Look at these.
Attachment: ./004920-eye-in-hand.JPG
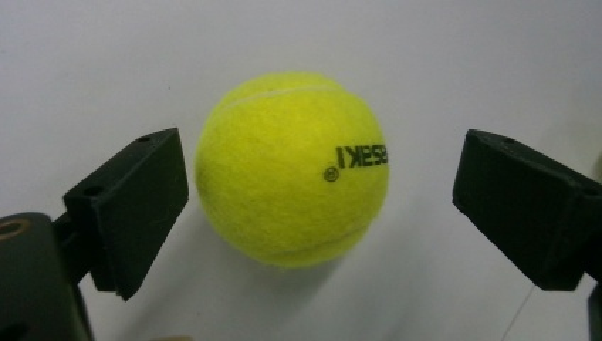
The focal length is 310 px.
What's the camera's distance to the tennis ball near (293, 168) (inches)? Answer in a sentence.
Its depth is about 3 inches.
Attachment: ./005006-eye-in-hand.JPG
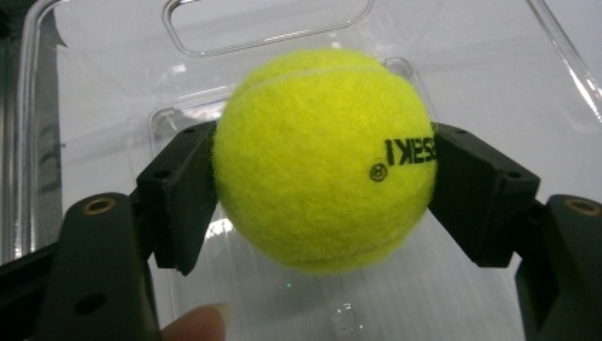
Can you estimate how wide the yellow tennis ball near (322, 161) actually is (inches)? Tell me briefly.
About 3 inches, judging by the image.
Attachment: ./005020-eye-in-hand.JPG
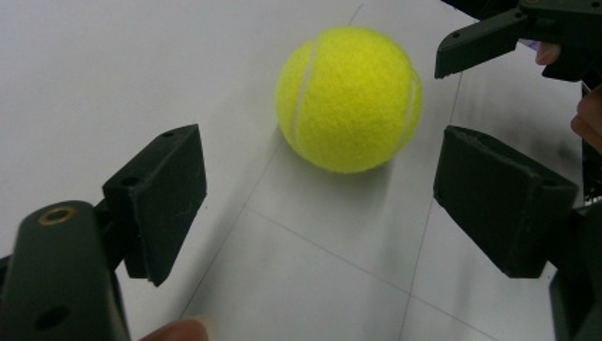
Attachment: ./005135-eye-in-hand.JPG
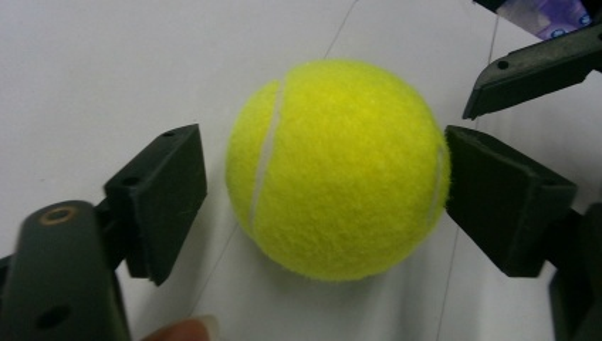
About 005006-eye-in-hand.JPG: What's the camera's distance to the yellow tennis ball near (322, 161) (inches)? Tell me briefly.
About 3 inches.
